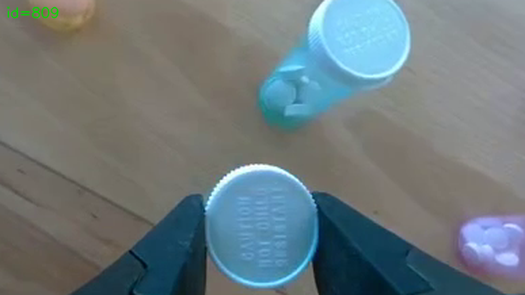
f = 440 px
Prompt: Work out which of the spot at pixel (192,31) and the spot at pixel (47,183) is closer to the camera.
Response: The spot at pixel (192,31).

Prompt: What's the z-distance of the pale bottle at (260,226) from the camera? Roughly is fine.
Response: Approximately 98 mm.

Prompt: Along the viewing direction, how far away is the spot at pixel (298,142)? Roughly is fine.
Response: Approximately 172 mm.

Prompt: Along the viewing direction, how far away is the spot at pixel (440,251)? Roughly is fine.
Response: Approximately 181 mm.

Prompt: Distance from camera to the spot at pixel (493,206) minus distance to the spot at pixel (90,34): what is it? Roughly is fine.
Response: Approximately 38 mm.

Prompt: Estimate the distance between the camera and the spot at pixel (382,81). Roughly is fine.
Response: Approximately 116 mm.

